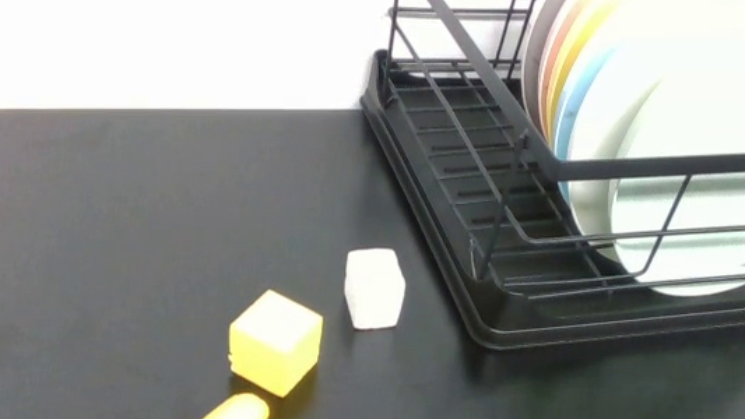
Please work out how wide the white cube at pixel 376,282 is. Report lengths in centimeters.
3.6
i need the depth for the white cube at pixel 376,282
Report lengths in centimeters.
50.4
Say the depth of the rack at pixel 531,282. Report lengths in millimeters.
512
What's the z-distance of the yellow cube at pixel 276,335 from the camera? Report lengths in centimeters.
45.2
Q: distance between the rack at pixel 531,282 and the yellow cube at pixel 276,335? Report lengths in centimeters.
16.1
